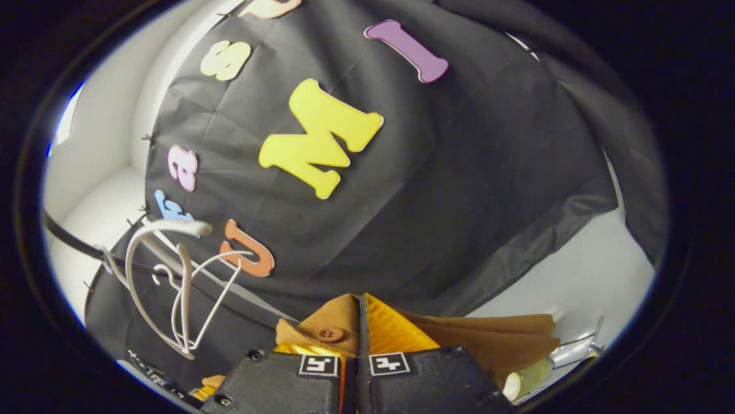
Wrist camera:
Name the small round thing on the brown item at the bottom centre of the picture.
It is a brown button.
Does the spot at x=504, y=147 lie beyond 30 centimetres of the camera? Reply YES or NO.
YES
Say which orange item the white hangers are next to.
The white hangers are next to an orange letter that looks like a U or J.
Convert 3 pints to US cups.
6 cups
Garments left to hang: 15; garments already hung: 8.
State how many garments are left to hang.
15 garments
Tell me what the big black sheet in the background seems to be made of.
It seems to be made of fabric.
